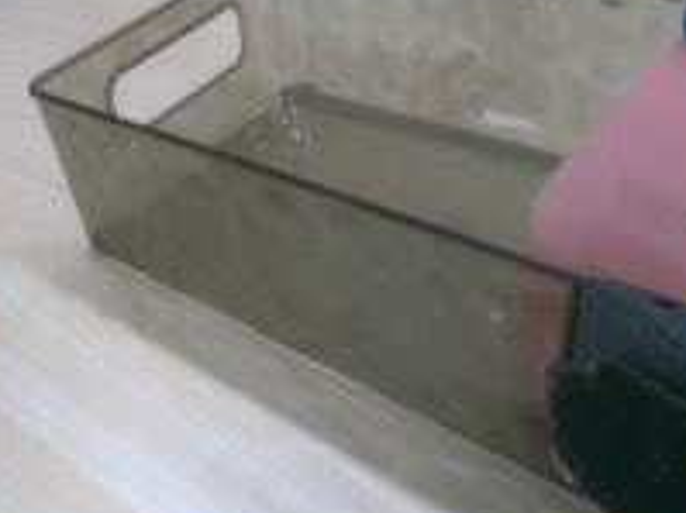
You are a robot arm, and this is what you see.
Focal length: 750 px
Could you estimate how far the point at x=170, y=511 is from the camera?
21.3 centimeters
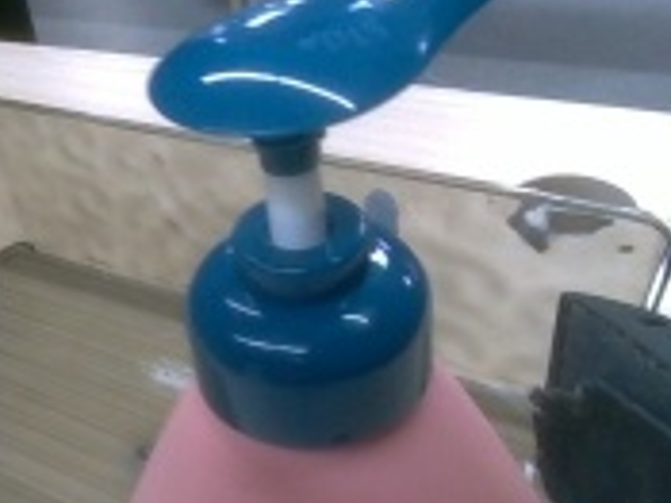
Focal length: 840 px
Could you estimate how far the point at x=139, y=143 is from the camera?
29.4 centimeters
